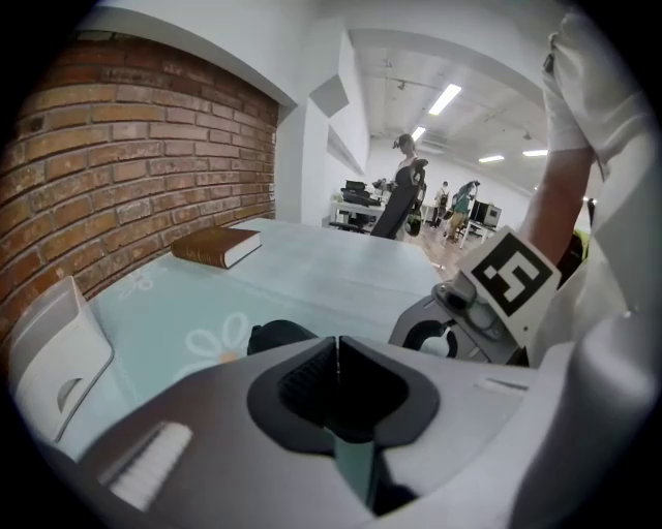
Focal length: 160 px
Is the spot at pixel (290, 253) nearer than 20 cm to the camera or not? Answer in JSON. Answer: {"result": false}
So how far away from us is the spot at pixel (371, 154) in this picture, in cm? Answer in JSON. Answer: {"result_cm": 445.5}
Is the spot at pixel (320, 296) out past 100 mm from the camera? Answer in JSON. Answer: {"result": true}
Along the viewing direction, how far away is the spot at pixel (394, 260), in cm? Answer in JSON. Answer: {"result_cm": 46.6}
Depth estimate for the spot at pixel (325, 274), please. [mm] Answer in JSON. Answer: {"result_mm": 363}
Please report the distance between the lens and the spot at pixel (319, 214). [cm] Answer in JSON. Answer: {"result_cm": 124.1}
